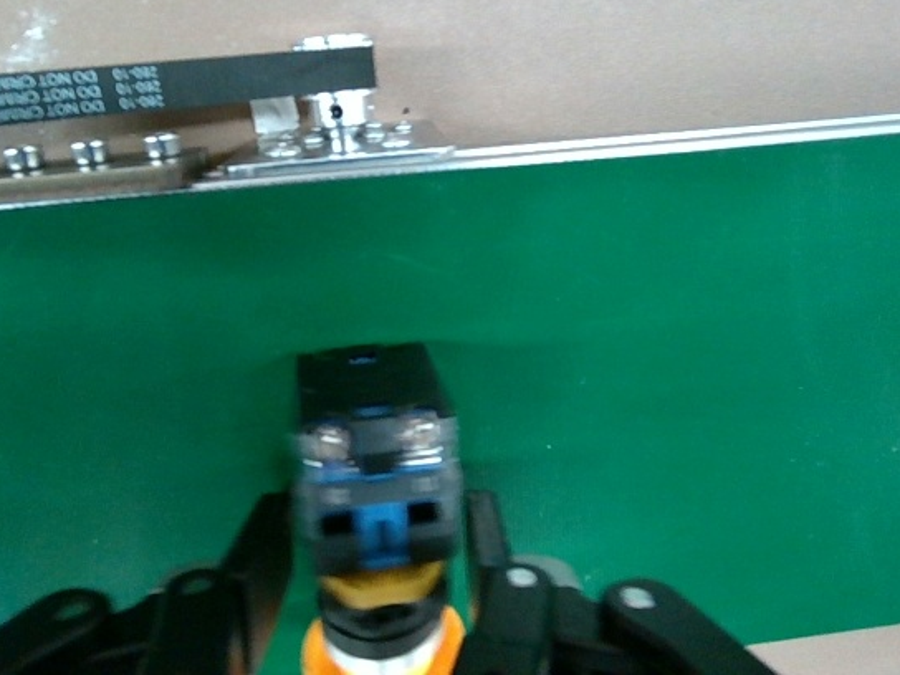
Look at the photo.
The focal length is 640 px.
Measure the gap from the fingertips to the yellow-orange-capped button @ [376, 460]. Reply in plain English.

The gap is 5.7 cm.

